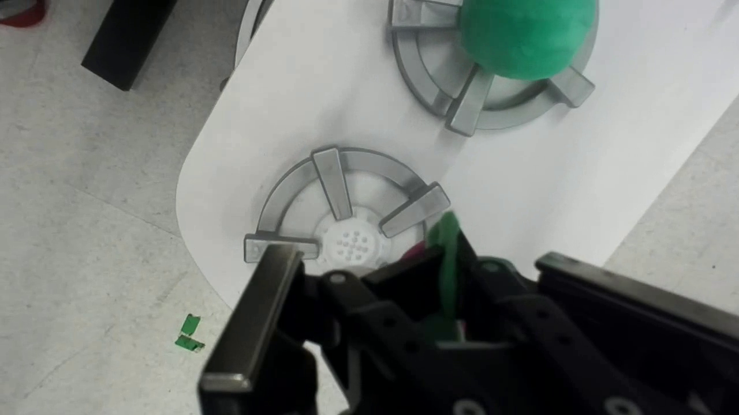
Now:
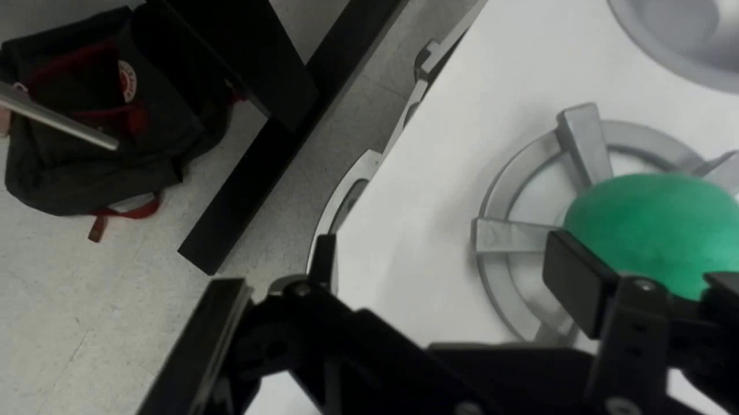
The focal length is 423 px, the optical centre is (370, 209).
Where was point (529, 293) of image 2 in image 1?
[433, 67]
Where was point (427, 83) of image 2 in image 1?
out of view
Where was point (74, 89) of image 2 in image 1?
out of view
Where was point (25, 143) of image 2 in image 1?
out of view
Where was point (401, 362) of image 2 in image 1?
on the gripper
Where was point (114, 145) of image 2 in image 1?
out of view
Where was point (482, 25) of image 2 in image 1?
out of view
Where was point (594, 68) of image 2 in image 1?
out of view
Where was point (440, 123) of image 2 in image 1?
out of view
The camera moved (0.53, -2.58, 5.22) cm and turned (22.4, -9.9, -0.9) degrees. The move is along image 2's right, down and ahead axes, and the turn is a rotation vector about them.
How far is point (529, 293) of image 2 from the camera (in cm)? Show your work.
Same point in image 1: (433, 67)
Lens distortion: small
With the camera's turn undone = (433, 67) rotated by (-22.4, 9.9, 0.9) degrees = (507, 237)
Parallax in y = 237 - 293 = -56 px
Pixels from centre = 237 - 209 = 28 px
Depth = (focal length * move down - pixels from centre * move ahead) / parallax = (423 * (-2.58) - 28 * 5.22) / (-56) = (-1091.34 - 146.16) / (-56) = -1237.5 / (-56) = 22.1 cm
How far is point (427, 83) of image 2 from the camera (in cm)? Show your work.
Same point in image 1: out of view, so can't triangulate
Estimated depth: about 32.8 cm
